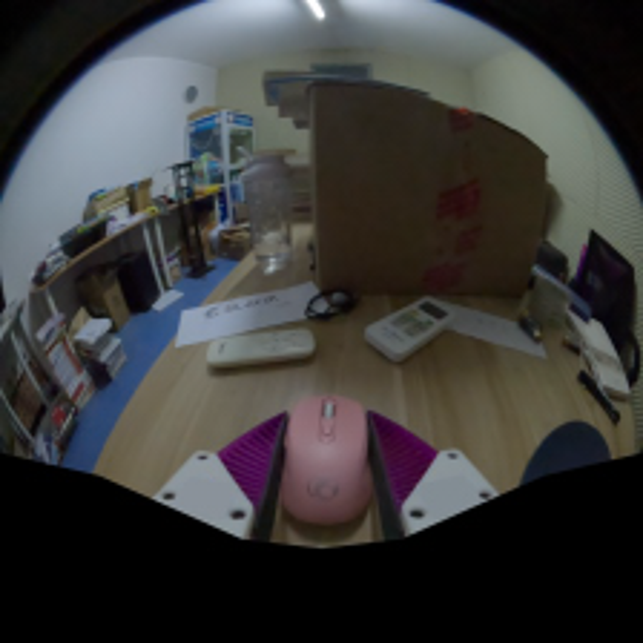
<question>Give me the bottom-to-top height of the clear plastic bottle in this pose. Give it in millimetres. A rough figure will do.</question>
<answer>205</answer>
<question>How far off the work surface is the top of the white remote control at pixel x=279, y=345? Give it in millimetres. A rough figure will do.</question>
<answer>16</answer>
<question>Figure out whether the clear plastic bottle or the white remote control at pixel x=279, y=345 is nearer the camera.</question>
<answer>white remote control</answer>
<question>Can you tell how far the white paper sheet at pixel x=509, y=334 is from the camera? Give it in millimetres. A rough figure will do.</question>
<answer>291</answer>
